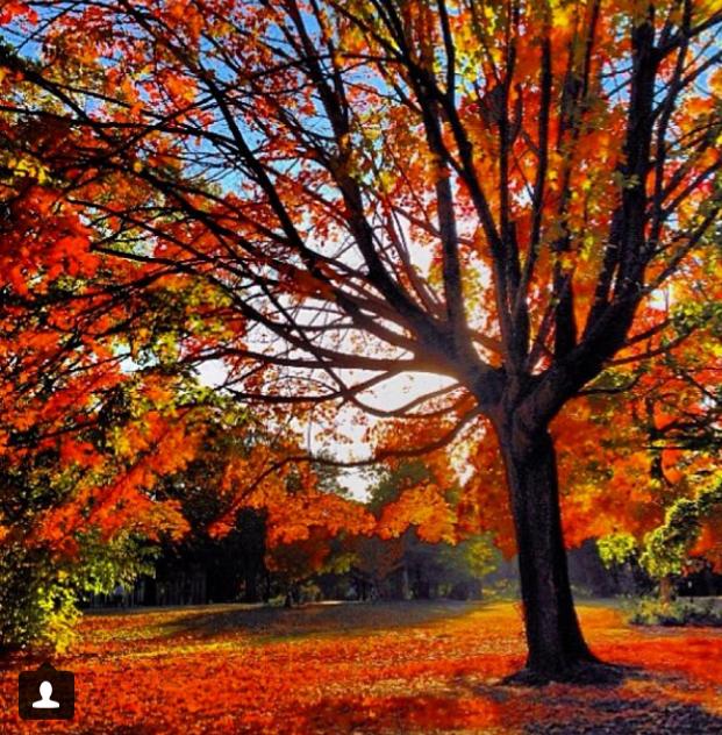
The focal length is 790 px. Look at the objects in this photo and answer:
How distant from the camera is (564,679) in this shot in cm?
1047

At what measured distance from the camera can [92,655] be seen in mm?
21969

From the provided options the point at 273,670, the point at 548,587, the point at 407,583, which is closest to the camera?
the point at 548,587

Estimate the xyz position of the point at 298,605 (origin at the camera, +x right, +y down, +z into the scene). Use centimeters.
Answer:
(-353, 1336, 4462)

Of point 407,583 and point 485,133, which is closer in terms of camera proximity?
point 485,133

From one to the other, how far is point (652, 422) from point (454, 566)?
40.6 metres

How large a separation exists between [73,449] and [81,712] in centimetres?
381

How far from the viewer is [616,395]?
13.7 meters

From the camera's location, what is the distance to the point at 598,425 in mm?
15516

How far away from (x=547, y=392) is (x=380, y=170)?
3.66 metres

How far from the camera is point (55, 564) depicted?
19594 millimetres

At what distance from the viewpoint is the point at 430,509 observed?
20.6 m

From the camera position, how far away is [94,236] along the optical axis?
12.5 m

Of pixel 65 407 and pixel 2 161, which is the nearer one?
pixel 2 161

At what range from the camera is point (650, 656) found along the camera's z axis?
13672mm

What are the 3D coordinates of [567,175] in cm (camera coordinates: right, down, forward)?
(245, -228, 941)

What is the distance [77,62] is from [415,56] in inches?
180

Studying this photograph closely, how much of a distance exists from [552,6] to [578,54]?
1.76ft

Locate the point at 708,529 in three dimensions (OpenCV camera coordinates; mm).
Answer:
(7466, 3483, 17062)

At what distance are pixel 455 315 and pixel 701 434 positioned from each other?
5373 millimetres

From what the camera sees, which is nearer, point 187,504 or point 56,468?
point 56,468

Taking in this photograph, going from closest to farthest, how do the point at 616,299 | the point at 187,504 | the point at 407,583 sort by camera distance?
the point at 616,299 < the point at 187,504 < the point at 407,583

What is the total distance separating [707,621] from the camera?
2402 centimetres
